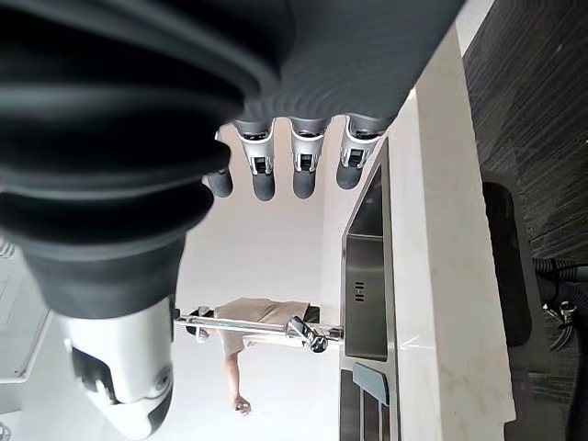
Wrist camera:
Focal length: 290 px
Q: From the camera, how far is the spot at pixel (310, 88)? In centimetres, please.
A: The spot at pixel (310, 88) lies at roughly 8 centimetres from the camera.
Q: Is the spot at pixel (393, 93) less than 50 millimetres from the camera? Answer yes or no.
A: No
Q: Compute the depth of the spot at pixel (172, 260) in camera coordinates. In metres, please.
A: The distance from the camera to the spot at pixel (172, 260) is 0.07 metres.
